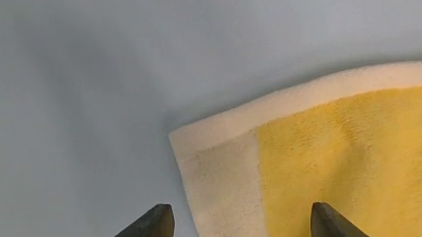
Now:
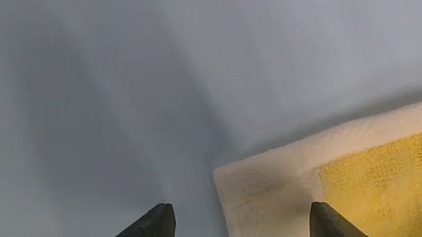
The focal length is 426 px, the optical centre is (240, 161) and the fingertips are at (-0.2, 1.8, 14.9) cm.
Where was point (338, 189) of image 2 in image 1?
[270, 146]
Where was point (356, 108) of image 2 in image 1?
[279, 79]
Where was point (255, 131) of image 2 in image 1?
[197, 97]
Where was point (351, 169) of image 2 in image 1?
[280, 130]
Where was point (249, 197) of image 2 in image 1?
[198, 153]
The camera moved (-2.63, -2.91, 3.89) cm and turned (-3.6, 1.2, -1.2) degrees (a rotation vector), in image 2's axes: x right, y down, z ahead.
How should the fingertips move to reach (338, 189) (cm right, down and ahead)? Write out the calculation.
In image 1: (270, 146)
Lens distortion: small
With the camera's turn undone = (270, 146) rotated by (3.6, -1.2, 1.2) degrees = (262, 120)
Disparity in x = 262 - 338 = -76 px
Pixels from centre = 262 - 240 = 22 px
Depth = (focal length * move right - pixels from centre * move ahead) / disparity = (426 * (-2.63) - 22 * 3.89) / (-76) = (-1120.38 - 85.58) / (-76) = -1205.96 / (-76) = 15.9 cm
Right of the camera = (x - centre x) * depth / focal length = (338 - 240) * 15.9 / 426 = 3.7 cm
Down from the camera = (y - centre y) * depth / focal length = (189 - 161) * 15.9 / 426 = 1.0 cm
From the fingertips = (right, down, depth) - fingertips = (3.7, 1.0, 15.9) - (-0.2, 1.8, 14.9) = (3.9, -0.8, 1.0) cm
Would closing now pinch that exact spot? maybe
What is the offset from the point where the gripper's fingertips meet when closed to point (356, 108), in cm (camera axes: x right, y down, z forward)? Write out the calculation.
In image 1: (279, 79)
Lens distortion: small
With the camera's turn undone = (279, 79) rotated by (3.6, -1.2, 1.2) degrees = (273, 52)
Disparity in x = 273 - 356 = -83 px
Pixels from centre = 273 - 240 = 33 px
Depth = (focal length * move right - pixels from centre * move ahead) / disparity = (426 * (-2.63) - 33 * 3.89) / (-83) = (-1120.38 - 128.37) / (-83) = -1248.75 / (-83) = 15.0 cm
Right of the camera = (x - centre x) * depth / focal length = (356 - 240) * 15.0 / 426 = 4.1 cm
Down from the camera = (y - centre y) * depth / focal length = (108 - 161) * 15.0 / 426 = -1.9 cm
From the fingertips = (right, down, depth) - fingertips = (4.1, -1.9, 15.0) - (-0.2, 1.8, 14.9) = (4.3, -3.7, 0.1) cm
Would closing now pinch that exact spot? no
